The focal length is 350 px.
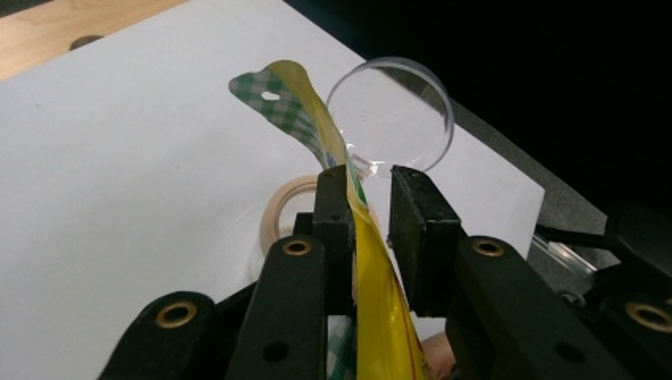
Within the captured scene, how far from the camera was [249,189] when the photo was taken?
1.058 ft

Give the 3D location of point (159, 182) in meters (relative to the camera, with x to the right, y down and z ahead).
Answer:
(-0.154, -0.006, 0.299)

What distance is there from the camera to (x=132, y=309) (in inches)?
9.73

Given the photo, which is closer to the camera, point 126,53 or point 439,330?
point 439,330

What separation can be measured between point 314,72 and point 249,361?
1.374 feet

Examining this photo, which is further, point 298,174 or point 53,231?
point 298,174

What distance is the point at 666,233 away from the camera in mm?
375

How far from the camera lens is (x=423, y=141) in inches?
8.37

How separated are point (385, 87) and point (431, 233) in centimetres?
14.1

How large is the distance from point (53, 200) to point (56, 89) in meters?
0.115

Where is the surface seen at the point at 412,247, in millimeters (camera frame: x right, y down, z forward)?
(19, 14, 83)

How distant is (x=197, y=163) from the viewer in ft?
1.044

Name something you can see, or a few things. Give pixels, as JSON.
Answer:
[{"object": "yellow snack bag", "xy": [381, 317]}]

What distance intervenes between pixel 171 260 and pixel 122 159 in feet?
0.339

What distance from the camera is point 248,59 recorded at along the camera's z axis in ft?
1.322

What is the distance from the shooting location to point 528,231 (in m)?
0.409

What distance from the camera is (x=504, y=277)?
6.4cm

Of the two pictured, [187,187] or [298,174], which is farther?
[298,174]
